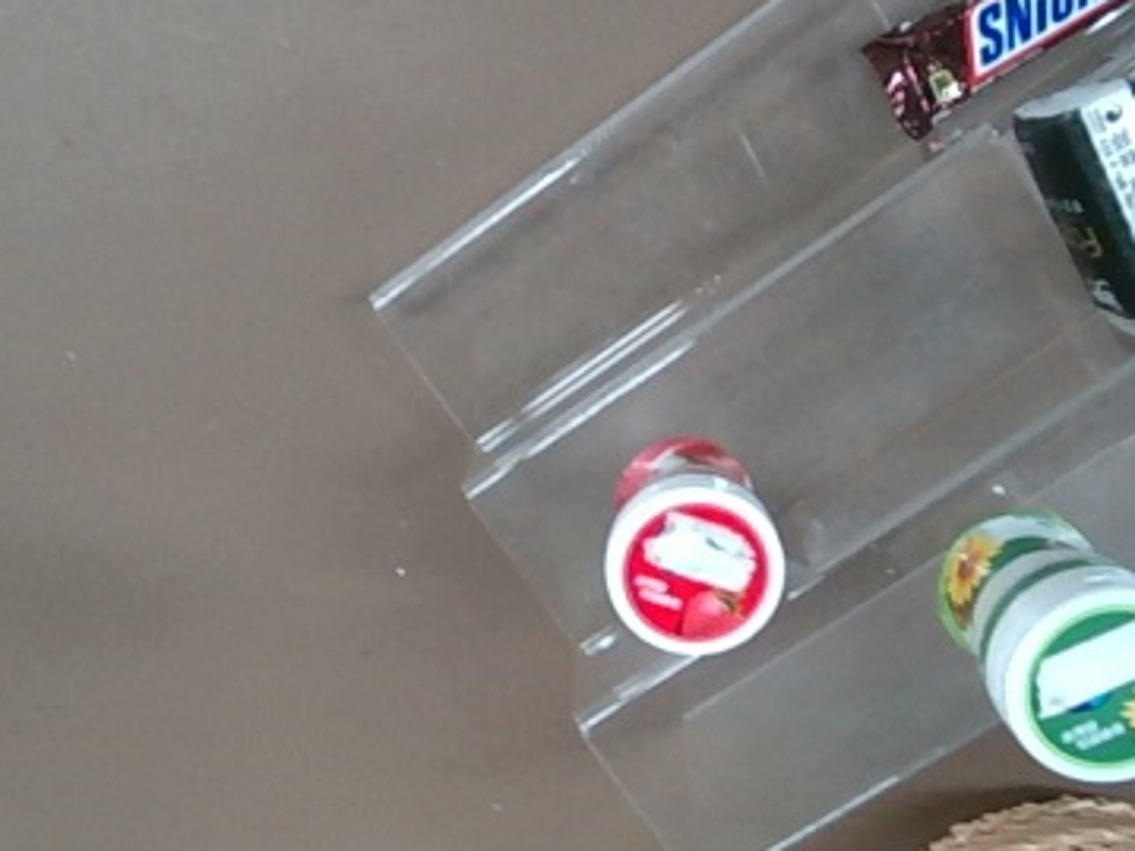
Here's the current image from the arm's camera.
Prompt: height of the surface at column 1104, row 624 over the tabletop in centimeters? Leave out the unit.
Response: 23.3

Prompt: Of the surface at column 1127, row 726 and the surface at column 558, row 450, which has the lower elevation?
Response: surface at column 558, row 450

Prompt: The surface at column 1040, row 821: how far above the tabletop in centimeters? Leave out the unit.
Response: 1.6

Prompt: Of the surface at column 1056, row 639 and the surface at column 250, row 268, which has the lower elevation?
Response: surface at column 250, row 268

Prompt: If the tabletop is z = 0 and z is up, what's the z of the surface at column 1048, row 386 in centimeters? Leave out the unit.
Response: 0.0

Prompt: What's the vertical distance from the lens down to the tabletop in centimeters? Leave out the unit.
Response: 53.0

